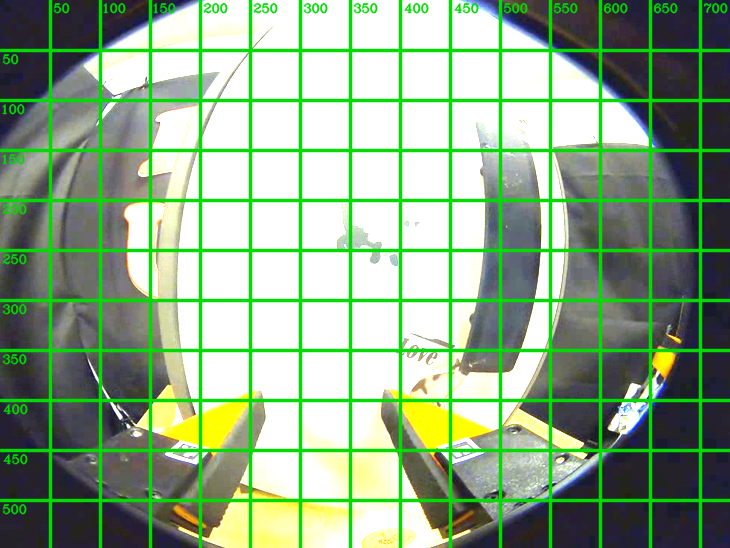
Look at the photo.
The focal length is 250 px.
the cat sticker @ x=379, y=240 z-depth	14.2 centimetres
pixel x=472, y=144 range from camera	15.0 centimetres
